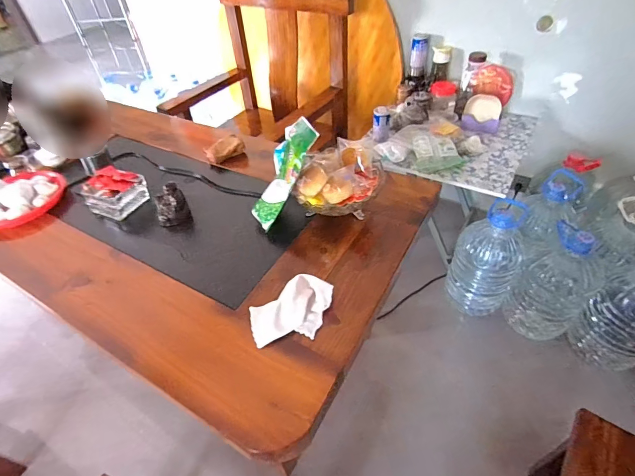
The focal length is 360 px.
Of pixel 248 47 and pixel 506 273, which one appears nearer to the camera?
pixel 506 273

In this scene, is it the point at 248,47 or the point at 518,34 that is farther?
the point at 248,47

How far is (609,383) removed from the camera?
4.101 feet

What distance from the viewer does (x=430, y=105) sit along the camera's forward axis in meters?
1.470

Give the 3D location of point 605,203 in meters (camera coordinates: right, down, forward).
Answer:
(1.026, -0.121, 1.302)

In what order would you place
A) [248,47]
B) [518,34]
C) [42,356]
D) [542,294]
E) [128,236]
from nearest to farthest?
[128,236] → [542,294] → [518,34] → [42,356] → [248,47]

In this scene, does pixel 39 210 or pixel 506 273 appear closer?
pixel 39 210

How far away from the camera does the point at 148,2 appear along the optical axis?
2181 mm

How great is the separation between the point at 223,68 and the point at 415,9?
1.327m

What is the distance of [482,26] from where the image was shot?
144.2 cm

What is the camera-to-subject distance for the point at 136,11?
7.226ft

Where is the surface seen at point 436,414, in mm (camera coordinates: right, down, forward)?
(471, 702, 1433)

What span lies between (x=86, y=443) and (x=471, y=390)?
1574 millimetres

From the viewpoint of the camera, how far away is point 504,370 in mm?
1409

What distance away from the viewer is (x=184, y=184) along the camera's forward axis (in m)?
1.067

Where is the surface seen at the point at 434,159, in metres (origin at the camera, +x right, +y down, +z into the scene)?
(0.406, -0.273, 1.256)

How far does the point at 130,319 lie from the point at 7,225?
0.530m

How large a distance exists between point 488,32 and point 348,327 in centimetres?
140.2

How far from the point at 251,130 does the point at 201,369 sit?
71.57 inches

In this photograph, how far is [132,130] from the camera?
4.315 ft

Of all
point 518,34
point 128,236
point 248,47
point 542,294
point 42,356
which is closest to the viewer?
point 128,236

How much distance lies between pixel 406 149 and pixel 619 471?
101.3 centimetres

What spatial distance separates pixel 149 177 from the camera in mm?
1123
